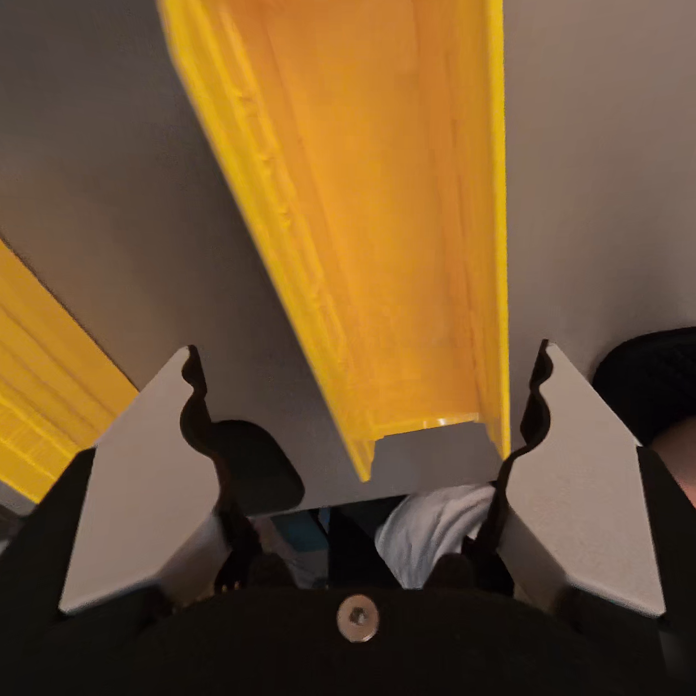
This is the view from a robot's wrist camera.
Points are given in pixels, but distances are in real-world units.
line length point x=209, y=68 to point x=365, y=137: 132 mm
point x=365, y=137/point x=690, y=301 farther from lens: Point x=690, y=301
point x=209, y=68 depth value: 148 mm
